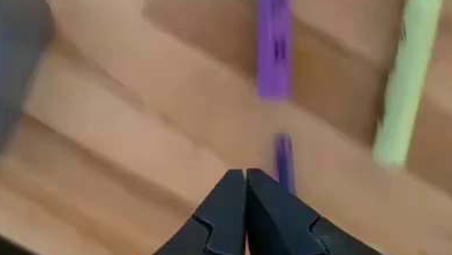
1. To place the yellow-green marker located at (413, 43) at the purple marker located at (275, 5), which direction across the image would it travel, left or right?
Left.
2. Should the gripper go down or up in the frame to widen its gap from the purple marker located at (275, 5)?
Down.
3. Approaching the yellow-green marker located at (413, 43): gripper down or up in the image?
Up.
